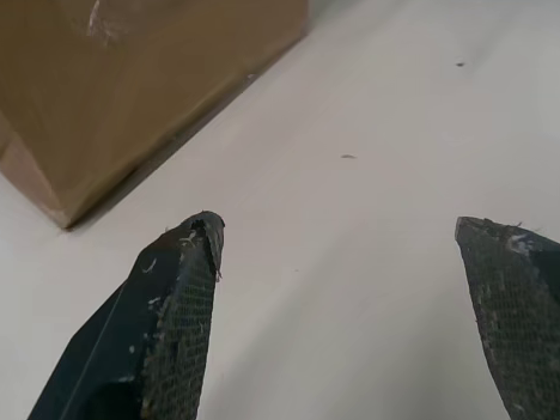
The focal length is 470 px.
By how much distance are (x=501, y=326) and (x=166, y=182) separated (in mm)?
186

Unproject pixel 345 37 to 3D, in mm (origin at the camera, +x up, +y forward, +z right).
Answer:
(110, 296, 42)

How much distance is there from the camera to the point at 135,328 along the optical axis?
66 mm

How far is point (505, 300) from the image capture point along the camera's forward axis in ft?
0.264

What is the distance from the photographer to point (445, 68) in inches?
10.13

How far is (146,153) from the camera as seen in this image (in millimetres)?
247

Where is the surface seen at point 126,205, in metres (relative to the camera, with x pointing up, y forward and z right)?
(0.003, 0.233, -0.074)

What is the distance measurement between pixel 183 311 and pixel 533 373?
0.055 metres

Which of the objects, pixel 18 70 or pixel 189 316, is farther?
pixel 18 70

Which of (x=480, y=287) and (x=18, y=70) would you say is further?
(x=18, y=70)

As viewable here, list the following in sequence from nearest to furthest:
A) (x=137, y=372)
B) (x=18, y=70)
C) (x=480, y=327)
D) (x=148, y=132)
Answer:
(x=137, y=372) < (x=480, y=327) < (x=18, y=70) < (x=148, y=132)

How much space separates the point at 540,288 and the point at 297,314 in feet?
0.309

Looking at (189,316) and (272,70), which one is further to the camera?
(272,70)

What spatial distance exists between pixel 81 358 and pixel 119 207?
17.8 centimetres

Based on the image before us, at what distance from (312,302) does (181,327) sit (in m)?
0.089

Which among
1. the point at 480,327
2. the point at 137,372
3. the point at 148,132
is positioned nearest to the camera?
the point at 137,372

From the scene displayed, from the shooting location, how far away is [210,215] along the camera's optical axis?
0.326 ft

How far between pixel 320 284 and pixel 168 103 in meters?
0.134

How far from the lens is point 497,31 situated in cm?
27.2

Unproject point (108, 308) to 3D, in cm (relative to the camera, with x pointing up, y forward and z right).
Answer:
(-1.4, 7.0, -2.5)

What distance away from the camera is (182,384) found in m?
0.073

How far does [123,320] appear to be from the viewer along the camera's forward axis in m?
0.068

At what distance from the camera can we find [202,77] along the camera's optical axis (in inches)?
10.08
